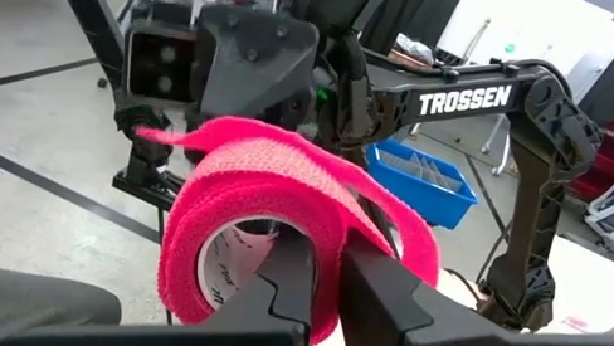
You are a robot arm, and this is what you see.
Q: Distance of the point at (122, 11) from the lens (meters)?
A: 2.45 meters
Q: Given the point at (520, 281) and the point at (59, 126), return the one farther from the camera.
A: the point at (59, 126)
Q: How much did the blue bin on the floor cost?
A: Can't tell from the photo.
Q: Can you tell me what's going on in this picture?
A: A black gripper holds a roll of bright pink wrap in front of black robot arms, with a blue bin on the floor behind them.
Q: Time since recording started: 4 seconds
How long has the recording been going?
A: It has been going for 4 seconds.
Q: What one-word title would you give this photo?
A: Robotics
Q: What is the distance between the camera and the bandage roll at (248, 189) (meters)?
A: 0.08 meters
